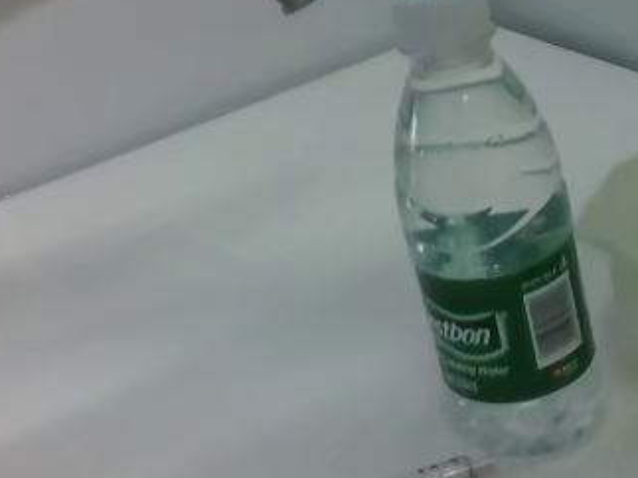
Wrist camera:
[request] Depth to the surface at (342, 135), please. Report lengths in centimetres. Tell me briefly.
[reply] Maybe 77.8 cm.
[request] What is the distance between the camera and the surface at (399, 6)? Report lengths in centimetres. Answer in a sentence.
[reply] It's about 37.8 cm away.
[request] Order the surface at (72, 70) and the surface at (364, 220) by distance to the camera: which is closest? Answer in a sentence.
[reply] The surface at (364, 220) is closer.
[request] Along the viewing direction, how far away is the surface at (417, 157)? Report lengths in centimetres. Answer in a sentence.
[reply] It's about 39.6 cm away.
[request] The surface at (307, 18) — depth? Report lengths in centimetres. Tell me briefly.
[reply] Somewhere near 87.5 cm.
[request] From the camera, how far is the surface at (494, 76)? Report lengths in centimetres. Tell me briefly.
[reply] Maybe 38.8 cm.
